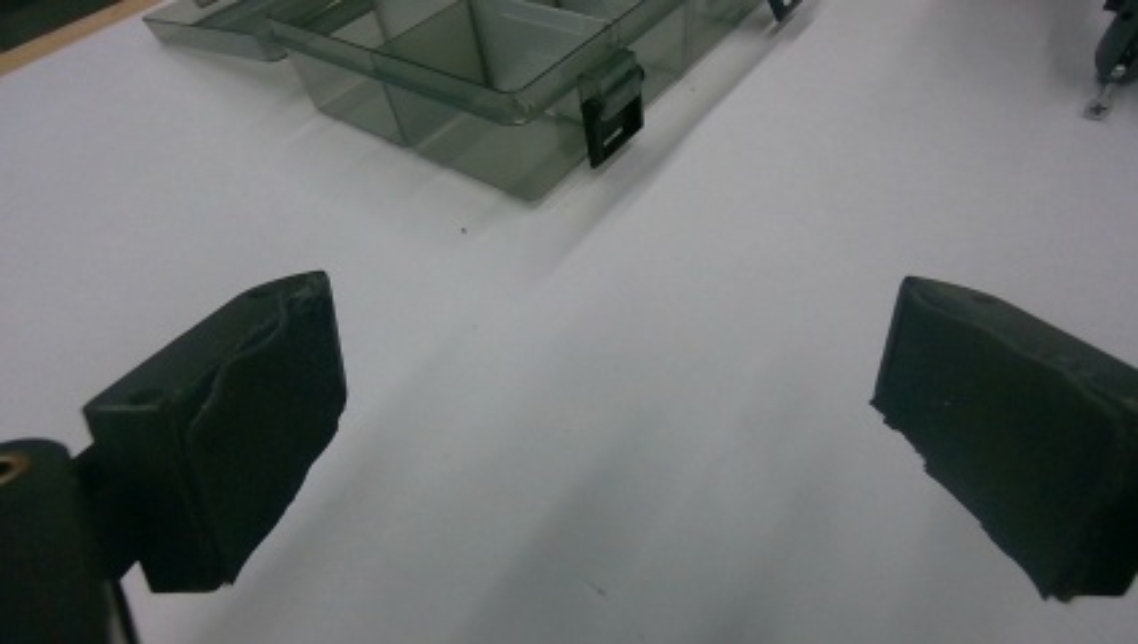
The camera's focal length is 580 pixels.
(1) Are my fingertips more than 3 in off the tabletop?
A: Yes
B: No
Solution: B
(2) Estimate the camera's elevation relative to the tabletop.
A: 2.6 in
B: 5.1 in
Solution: B
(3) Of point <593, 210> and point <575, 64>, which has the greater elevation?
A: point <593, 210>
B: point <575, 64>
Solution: B
